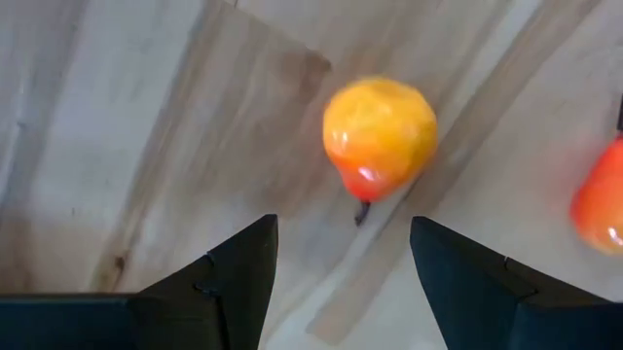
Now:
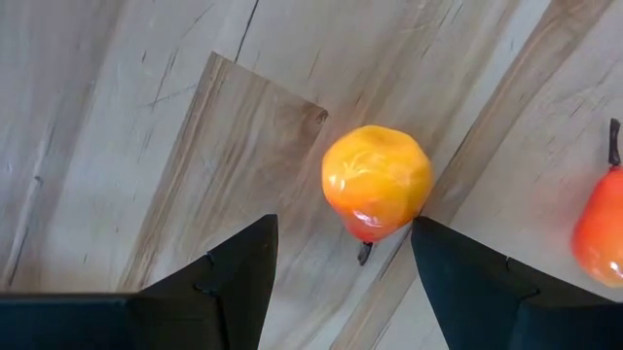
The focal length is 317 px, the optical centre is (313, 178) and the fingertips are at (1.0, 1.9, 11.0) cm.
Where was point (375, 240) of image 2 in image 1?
[374, 199]
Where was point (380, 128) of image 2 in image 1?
[386, 81]
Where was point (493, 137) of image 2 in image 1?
[503, 96]
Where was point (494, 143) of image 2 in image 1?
[504, 102]
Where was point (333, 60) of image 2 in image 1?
[340, 6]
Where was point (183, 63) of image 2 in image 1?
[178, 5]
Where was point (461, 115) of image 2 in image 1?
[473, 70]
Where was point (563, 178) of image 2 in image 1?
[571, 142]
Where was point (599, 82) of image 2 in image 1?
[618, 43]
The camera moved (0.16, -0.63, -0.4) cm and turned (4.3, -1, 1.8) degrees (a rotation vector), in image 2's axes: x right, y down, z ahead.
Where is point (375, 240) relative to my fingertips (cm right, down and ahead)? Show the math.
Match in image 1: (374, 199)
Lens distortion: small
With the camera's turn undone = (374, 199) rotated by (-4.3, 1, -1.8) degrees = (381, 221)
Parallax in y = 221 - 240 = -19 px
Pixels from centre = 221 - 178 = 43 px
Depth = (focal length * move down - pixels from centre * move ahead) / parallax = (317 * (-0.63) - 43 * (-0.4)) / (-19) = (-199.71 - (-17.2)) / (-19) = -182.51 / (-19) = 9.6 cm
Right of the camera = (x - centre x) * depth / focal length = (375 - 313) * 9.6 / 317 = 1.9 cm
Down from the camera = (y - centre y) * depth / focal length = (240 - 178) * 9.6 / 317 = 1.9 cm
Offset = (right, down, depth) - fingertips = (1.9, 1.9, 9.6) - (1.0, 1.9, 11.0) = (0.9, 0.0, -1.4) cm
Between the fingers? yes
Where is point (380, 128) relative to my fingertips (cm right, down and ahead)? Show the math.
Match in image 1: (386, 81)
Lens distortion: small
With the camera's turn undone = (386, 81) rotated by (-4.3, 1, -1.8) degrees = (388, 104)
Parallax in y = 104 - 128 = -24 px
Pixels from centre = 104 - 178 = -74 px
Depth = (focal length * move down - pixels from centre * move ahead) / parallax = (317 * (-0.63) - (-74) * (-0.4)) / (-24) = (-199.71 - 29.6) / (-24) = -229.31 / (-24) = 9.6 cm
Right of the camera = (x - centre x) * depth / focal length = (380 - 313) * 9.6 / 317 = 2.0 cm
Down from the camera = (y - centre y) * depth / focal length = (128 - 178) * 9.6 / 317 = -1.5 cm
Offset = (right, down, depth) - fingertips = (2.0, -1.5, 9.6) - (1.0, 1.9, 11.0) = (1.0, -3.4, -1.4) cm
Between the fingers? no
